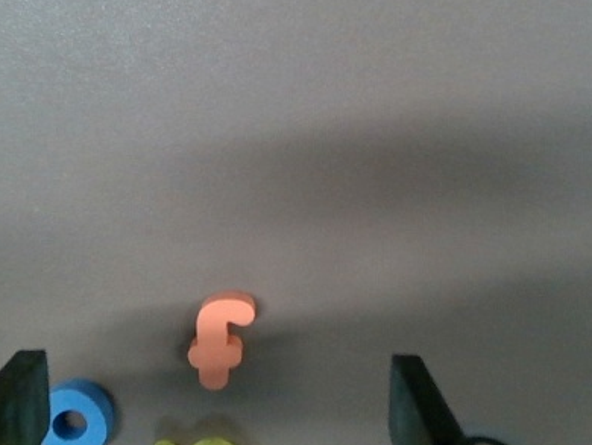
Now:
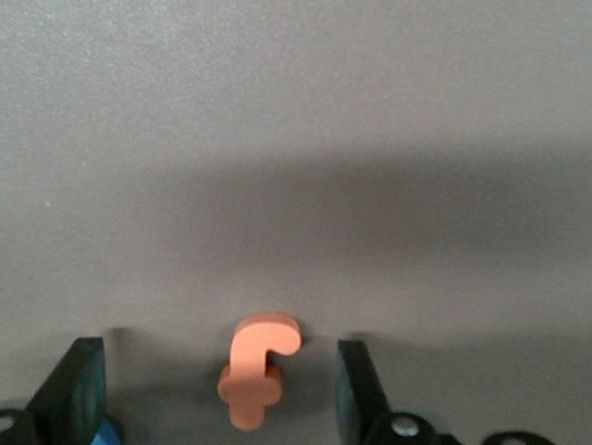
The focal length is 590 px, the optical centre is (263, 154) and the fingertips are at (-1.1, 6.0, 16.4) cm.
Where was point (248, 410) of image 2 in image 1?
[214, 373]
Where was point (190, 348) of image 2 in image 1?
[164, 322]
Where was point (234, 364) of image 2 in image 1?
[200, 335]
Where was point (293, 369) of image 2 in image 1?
[251, 336]
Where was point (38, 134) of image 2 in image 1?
[26, 150]
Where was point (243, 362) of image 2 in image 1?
[208, 333]
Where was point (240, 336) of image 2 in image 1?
[204, 312]
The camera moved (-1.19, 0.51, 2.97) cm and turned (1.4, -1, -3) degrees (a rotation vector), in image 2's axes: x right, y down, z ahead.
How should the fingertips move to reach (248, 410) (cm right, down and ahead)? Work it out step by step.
In image 1: (214, 373)
Lens distortion: small
Without the rotation = (214, 373) rotated by (-1.4, 1, 3) degrees = (212, 387)
Shift in x = 212 - 248 = -36 px
Pixels from centre = 212 - 263 = -51 px
Depth = (focal length × move right - pixels from centre × move ahead) / shift = (590 × (-1.19) - (-51) × 2.97) / (-36) = (-702.1 - (-151.47)) / (-36) = -550.63 / (-36) = 15.3 cm
Right of the camera = (x - centre x) × depth / focal length = (248 - 263) × 15.3 / 590 = -0.4 cm
Down from the camera = (y - centre y) × depth / focal length = (410 - 154) × 15.3 / 590 = 6.6 cm
Offset = (right, down, depth) - fingertips = (-0.4, 6.6, 15.3) - (-1.1, 6.0, 16.4) = (0.7, 0.6, -1.1) cm
Between the fingers? yes
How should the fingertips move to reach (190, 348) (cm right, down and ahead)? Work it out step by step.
In image 1: (164, 322)
Lens distortion: small
Without the rotation = (164, 322) rotated by (-1.4, 1, 3) degrees = (165, 332)
Shift in x = 165 - 190 = -25 px
Pixels from centre = 165 - 263 = -98 px
Depth = (focal length × move right - pixels from centre × move ahead) / shift = (590 × (-1.19) - (-98) × 2.97) / (-25) = (-702.1 - (-291.06)) / (-25) = -411.04 / (-25) = 16.4 cm
Right of the camera = (x - centre x) × depth / focal length = (190 - 263) × 16.4 / 590 = -2.0 cm
Down from the camera = (y - centre y) × depth / focal length = (348 - 154) × 16.4 / 590 = 5.4 cm
Offset = (right, down, depth) - fingertips = (-2.0, 5.4, 16.4) - (-1.1, 6.0, 16.4) = (-0.9, -0.6, 0.0) cm
Between the fingers? yes
